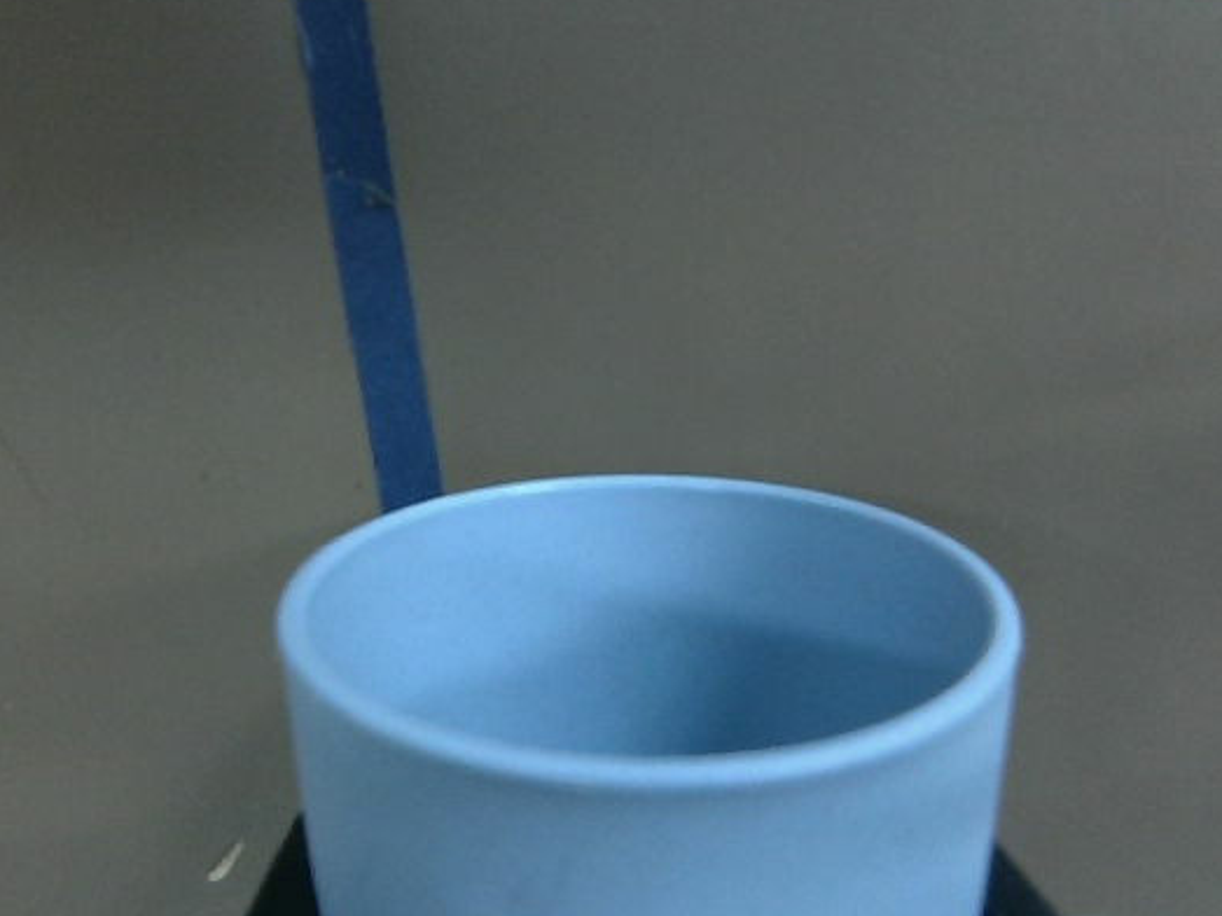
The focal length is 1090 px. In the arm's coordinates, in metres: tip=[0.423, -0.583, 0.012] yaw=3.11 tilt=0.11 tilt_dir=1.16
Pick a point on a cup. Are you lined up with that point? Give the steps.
Cup: at (650, 741)
Going straight down, the gripper lands at: (622, 785)
Error right in the picture ≈ 0.004 m
Error up in the picture ≈ 0.013 m
Picture right, in the arm's axes = (cos(yaw), sin(yaw)) = (cos(3.11), sin(3.11)) = (-1.000, 0.032)
Picture up, in the arm's axes = (-sin(yaw), cos(yaw)) = (-0.032, -1.000)
Move = error right × picture right + error up × picture up = 0.004 × (-1.000, 0.032) + 0.013 × (-0.032, -1.000) = (-0.004, -0.013) m
Goal = tip + move = (0.423, -0.583) + (-0.004, -0.013) = (0.419, -0.596) m
Length of the move = √((-0.004)² + (-0.013)²) = 0.014 m
Lined up (within 0.02 m)? 0.014 < 0.02, so yes
